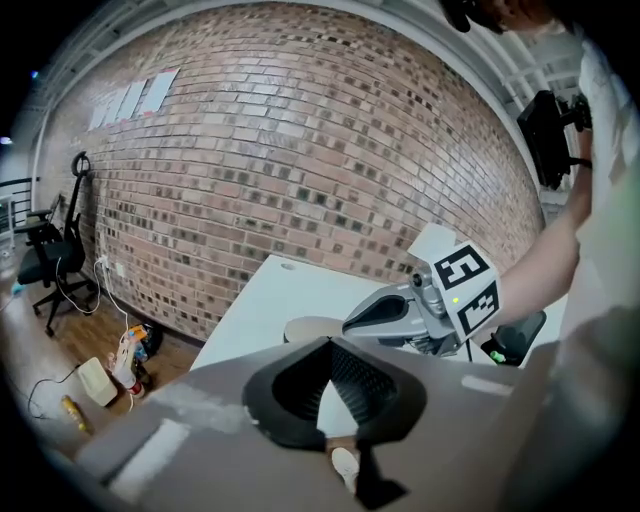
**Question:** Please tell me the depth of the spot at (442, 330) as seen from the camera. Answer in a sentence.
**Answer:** The estimated depth of the spot at (442, 330) from the camera is 5.0 in.

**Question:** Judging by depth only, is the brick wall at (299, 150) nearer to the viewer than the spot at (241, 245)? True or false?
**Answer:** True.

